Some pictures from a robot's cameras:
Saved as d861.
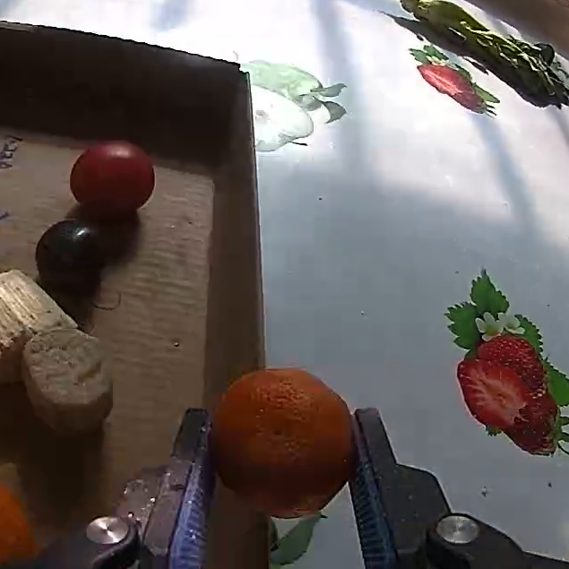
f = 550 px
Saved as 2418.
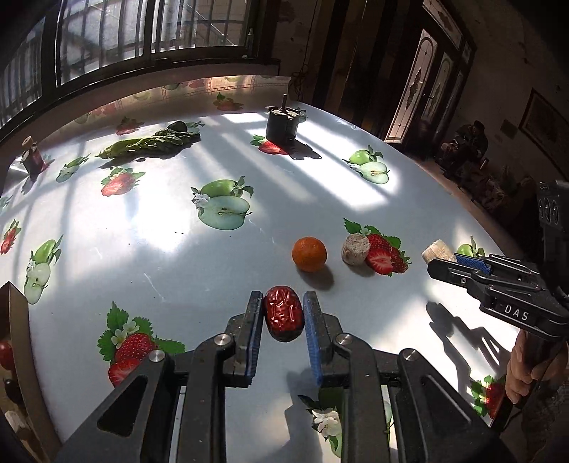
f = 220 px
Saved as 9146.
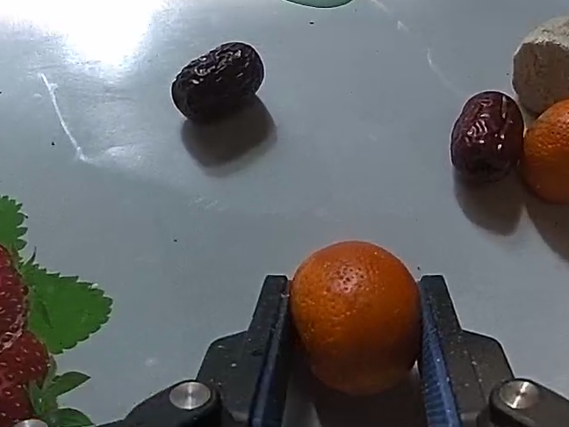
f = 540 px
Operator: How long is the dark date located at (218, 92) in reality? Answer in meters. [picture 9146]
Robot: 0.027 m
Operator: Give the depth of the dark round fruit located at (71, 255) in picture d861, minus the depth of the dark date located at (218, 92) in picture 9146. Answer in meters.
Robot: 0.029 m
